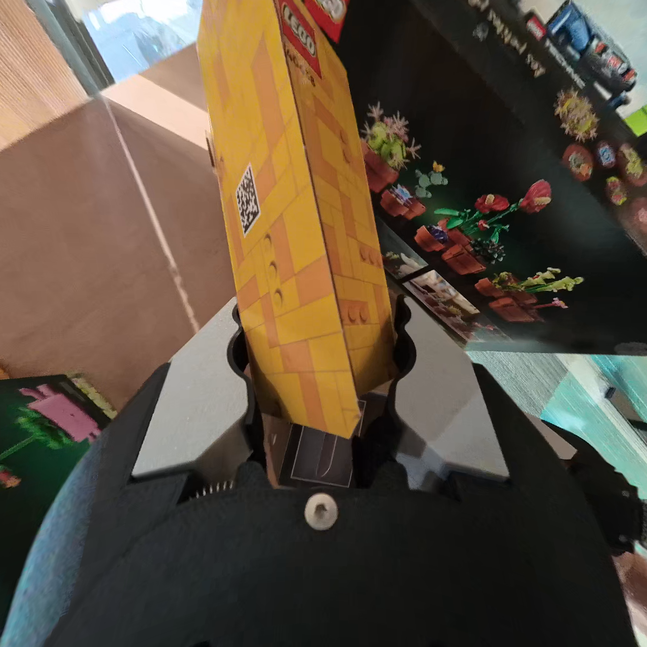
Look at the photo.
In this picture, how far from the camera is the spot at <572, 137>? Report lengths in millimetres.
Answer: 164 millimeters.
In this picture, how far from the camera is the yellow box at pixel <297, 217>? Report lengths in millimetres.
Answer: 81 millimeters.
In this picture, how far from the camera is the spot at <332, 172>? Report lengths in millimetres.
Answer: 86 millimeters.
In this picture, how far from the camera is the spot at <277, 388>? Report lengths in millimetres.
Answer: 97 millimeters.
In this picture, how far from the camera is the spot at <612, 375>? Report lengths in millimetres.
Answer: 1427 millimeters.
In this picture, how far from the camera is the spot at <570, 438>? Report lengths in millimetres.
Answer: 295 millimeters.
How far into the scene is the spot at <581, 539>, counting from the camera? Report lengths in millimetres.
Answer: Looks like 49 millimeters.
